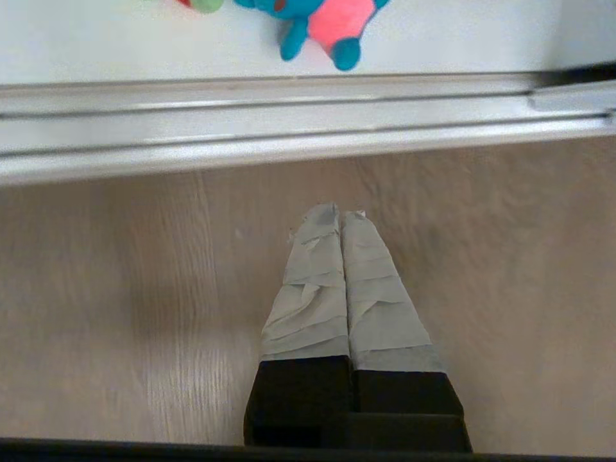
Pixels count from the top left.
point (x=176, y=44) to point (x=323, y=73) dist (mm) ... 181
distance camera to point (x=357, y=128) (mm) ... 572
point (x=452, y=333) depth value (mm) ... 790
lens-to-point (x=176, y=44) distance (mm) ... 464
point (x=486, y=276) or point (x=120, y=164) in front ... point (x=120, y=164)
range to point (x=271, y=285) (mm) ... 629
